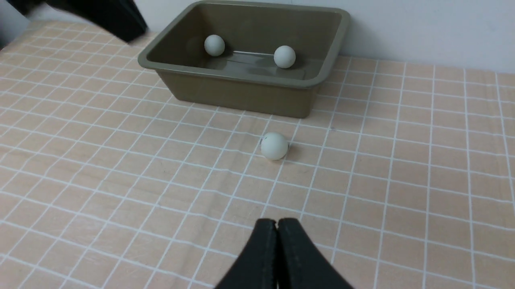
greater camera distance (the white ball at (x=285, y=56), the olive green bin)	white ball
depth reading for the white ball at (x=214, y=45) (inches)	28
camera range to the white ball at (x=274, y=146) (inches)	20
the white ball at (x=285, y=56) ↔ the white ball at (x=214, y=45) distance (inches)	6
